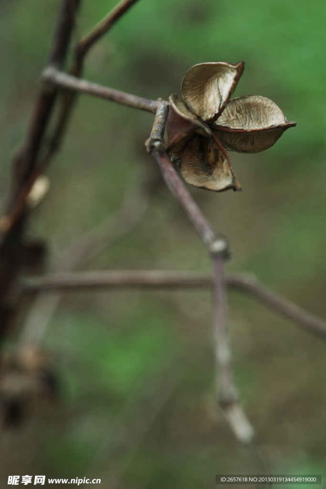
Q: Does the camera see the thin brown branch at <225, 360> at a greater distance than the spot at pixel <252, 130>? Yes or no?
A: No
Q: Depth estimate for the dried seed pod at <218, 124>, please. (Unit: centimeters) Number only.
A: 19.7
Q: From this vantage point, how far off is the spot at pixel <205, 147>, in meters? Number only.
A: 0.191
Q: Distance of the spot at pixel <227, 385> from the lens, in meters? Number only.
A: 0.138
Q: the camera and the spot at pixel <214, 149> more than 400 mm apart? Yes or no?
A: No
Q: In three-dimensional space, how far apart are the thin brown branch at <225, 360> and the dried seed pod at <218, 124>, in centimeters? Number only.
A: 9.1
